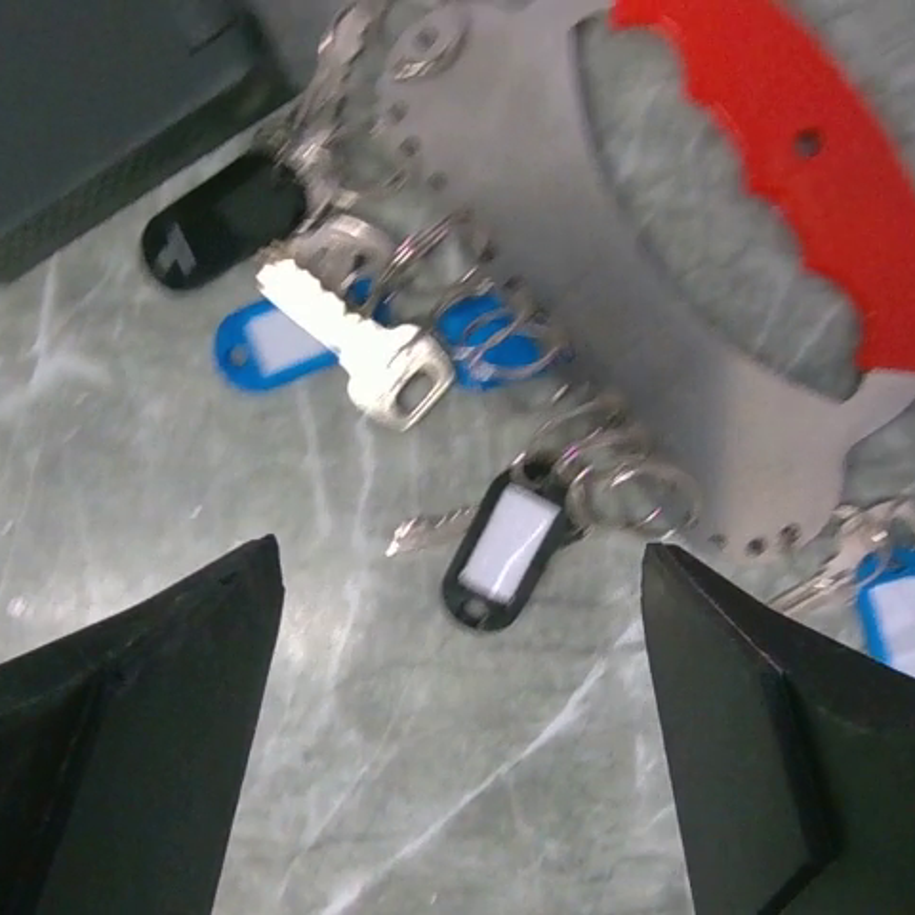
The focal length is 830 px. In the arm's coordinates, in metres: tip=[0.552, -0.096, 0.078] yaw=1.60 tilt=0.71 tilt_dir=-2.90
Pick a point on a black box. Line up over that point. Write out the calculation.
Black box: pixel (21, 109)
Spot straight below the gripper: (516, 484)
Error right in the picture ≈ -0.111 m
Error up in the picture ≈ 0.089 m
Picture right, in the arm's axes = (cos(yaw), sin(yaw)) = (cos(1.60), sin(1.60)) = (-0.029, 1.000)
Picture up, in the arm's axes = (-sin(yaw), cos(yaw)) = (-1.000, -0.029)
Move = error right · picture right + error up · picture up = -0.111 · (-0.029, 1.000) + 0.089 · (-1.000, -0.029) = (-0.086, -0.114) m
Target = tip + move = (0.552, -0.096) + (-0.086, -0.114) = (0.466, -0.210) m
Length of the move = √((-0.086)² + (-0.114)²) = 0.143 m
Already lined up (within 0.02 m)? 0.143 ≥ 0.02, so no
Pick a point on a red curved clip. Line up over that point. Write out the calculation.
Red curved clip: pixel (795, 119)
Spot straight below the gripper: (516, 484)
Error right in the picture ≈ 0.063 m
Error up in the picture ≈ 0.085 m
Picture right, in the arm's axes = (cos(yaw), sin(yaw)) = (cos(1.60), sin(1.60)) = (-0.029, 1.000)
Picture up, in the arm's axes = (-sin(yaw), cos(yaw)) = (-1.000, -0.029)
Move = error right · picture right + error up · picture up = 0.063 · (-0.029, 1.000) + 0.085 · (-1.000, -0.029) = (-0.087, 0.061) m
Target = tip + move = (0.552, -0.096) + (-0.087, 0.061) = (0.465, -0.035) m
Length of the move = √((-0.087)² + 0.061²) = 0.106 m
Already lined up (within 0.02 m)? 0.106 ≥ 0.02, so no
